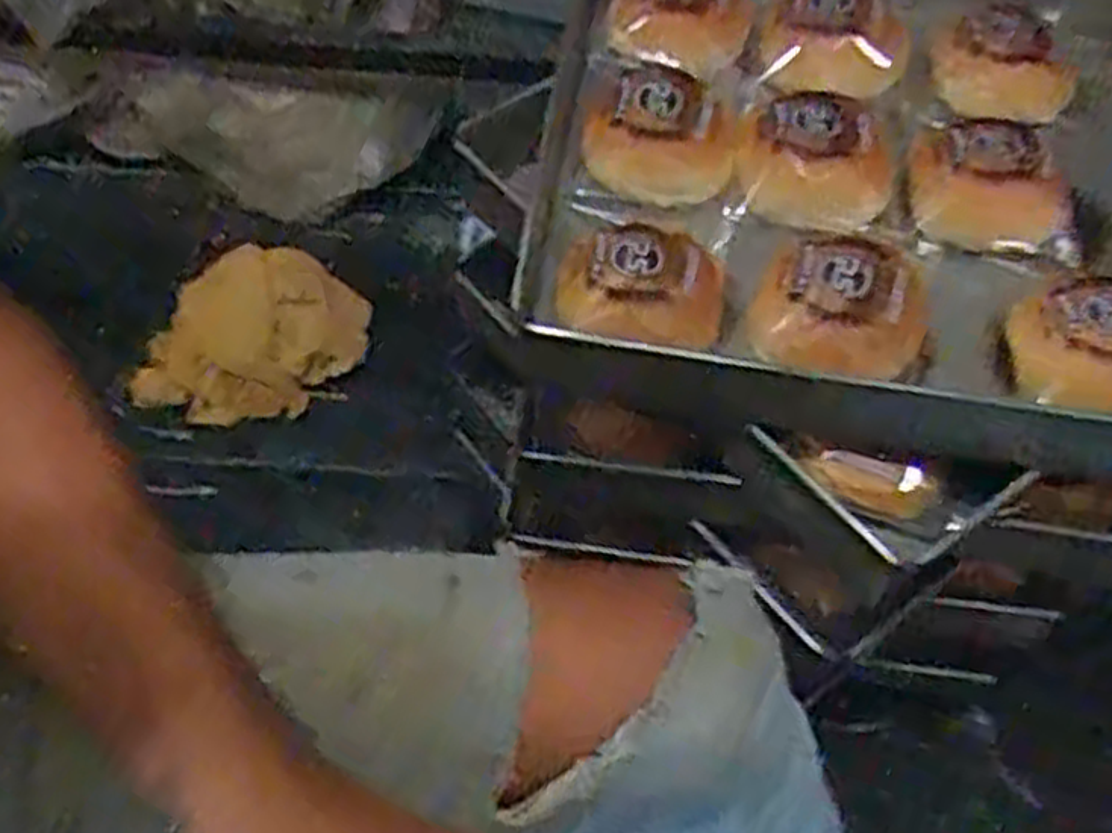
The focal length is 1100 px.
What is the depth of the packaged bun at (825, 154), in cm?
67.4
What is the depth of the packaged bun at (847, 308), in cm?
63.3
